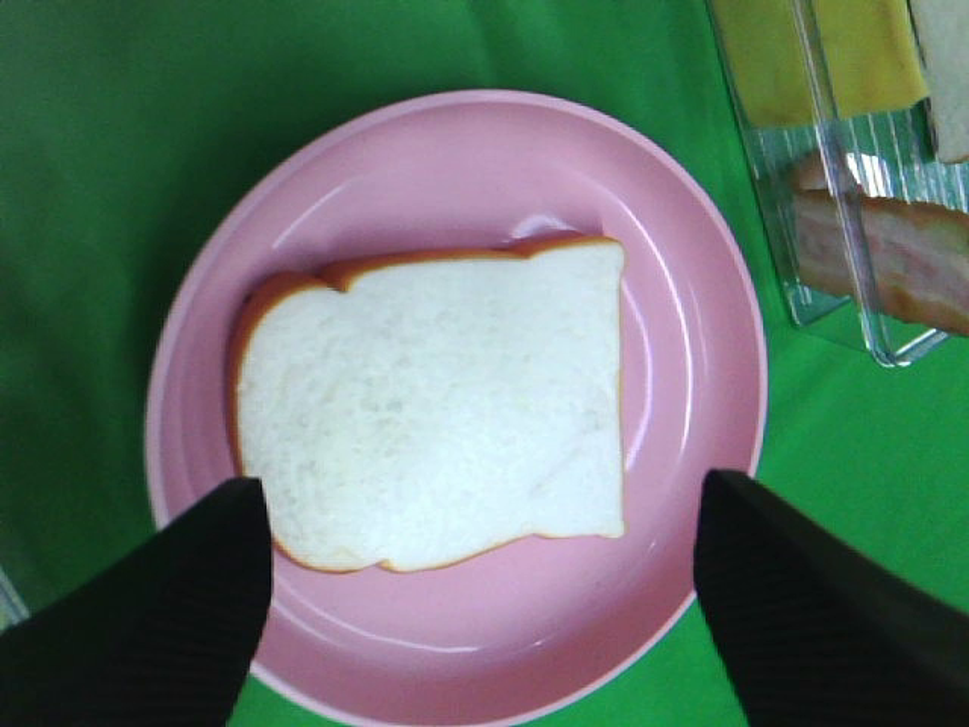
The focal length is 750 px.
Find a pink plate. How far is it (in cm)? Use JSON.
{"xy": [500, 636], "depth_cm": 26.9}
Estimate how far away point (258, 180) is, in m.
0.227
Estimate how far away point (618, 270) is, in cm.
25.7
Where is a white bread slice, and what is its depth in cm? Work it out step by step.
Location: (426, 397)
Opposite edges: (230, 427), (618, 394)
Span in the image = √((618 − 230)² + (427 − 394)²) = 389 px
Physical span ≈ 12.6 cm
Depth = focal length × physical span / span in the image = 750 × 12.6 / 389 = 24.3 cm
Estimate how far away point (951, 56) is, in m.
0.305
